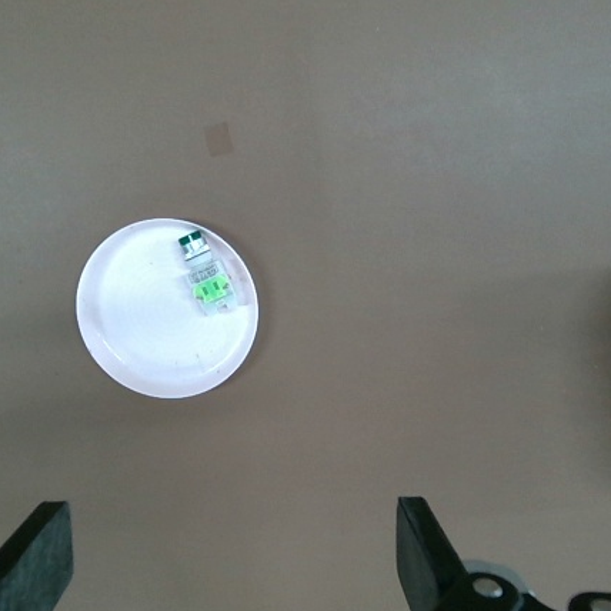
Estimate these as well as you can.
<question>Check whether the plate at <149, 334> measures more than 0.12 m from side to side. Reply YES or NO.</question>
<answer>YES</answer>
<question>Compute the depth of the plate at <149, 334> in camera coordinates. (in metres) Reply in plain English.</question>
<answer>Roughly 0.58 m from the viewpoint.</answer>
